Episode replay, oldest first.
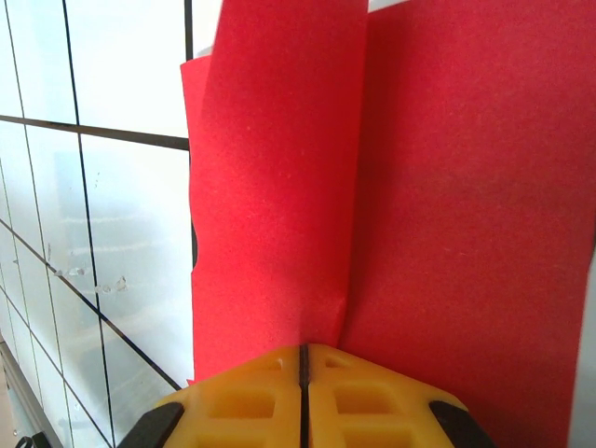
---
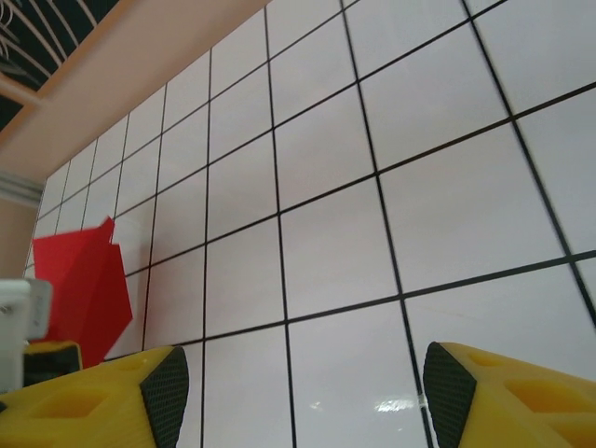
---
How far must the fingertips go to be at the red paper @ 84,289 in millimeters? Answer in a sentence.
From the fingertips, the distance to the red paper @ 84,289 comes to 339 millimeters.
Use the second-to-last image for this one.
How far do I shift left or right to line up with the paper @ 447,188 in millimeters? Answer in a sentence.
Seen from the wrist camera, the paper @ 447,188 is offset from the fingertips by 24 millimeters to the right.
